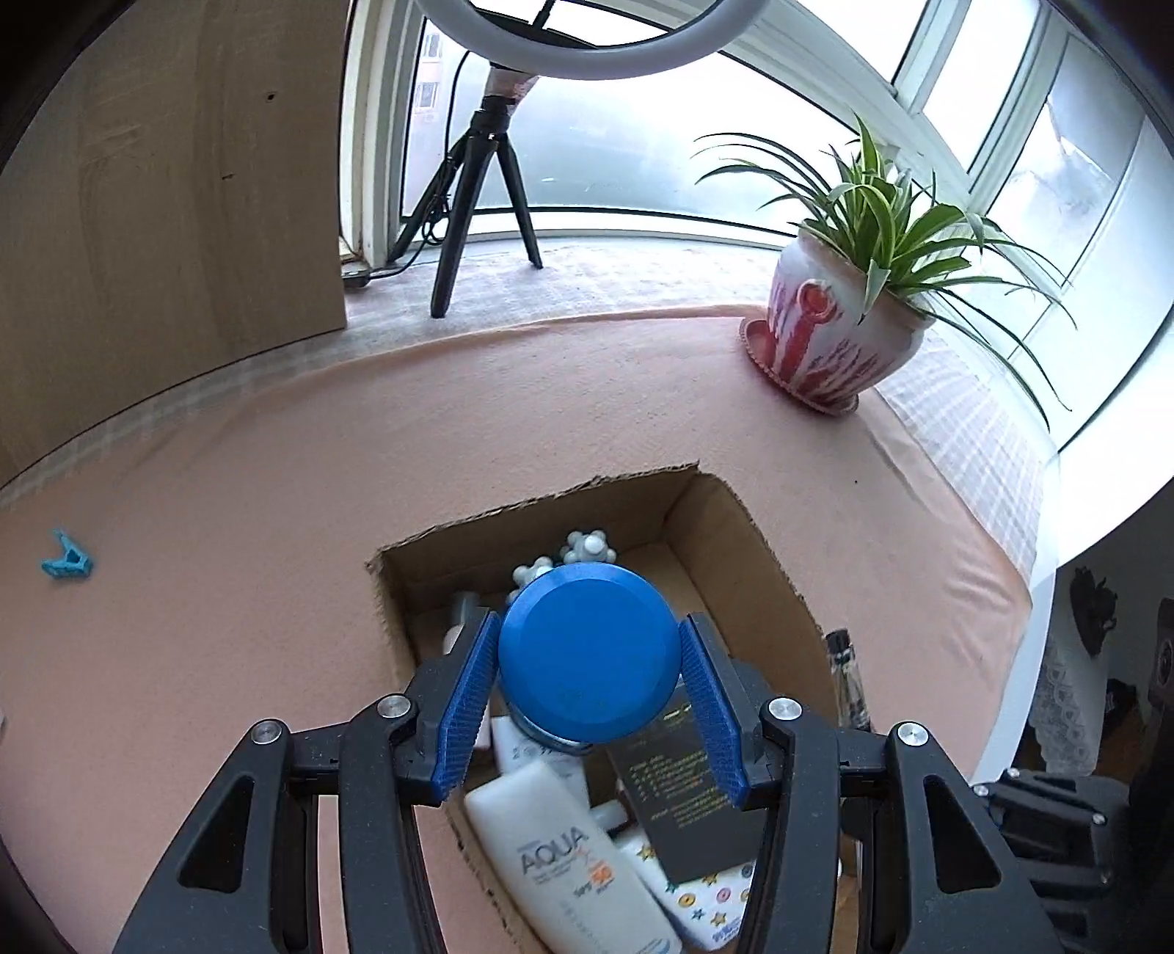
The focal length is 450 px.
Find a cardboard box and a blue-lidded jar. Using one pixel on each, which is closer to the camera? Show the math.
Cardboard box: pixel (742, 529), depth ≈ 21.5 cm
Blue-lidded jar: pixel (589, 654), depth ≈ 11.1 cm
Depths: 11.1 < 21.5
Answer: blue-lidded jar
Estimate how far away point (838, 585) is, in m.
0.29
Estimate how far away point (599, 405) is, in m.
0.33
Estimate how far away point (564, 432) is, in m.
0.30
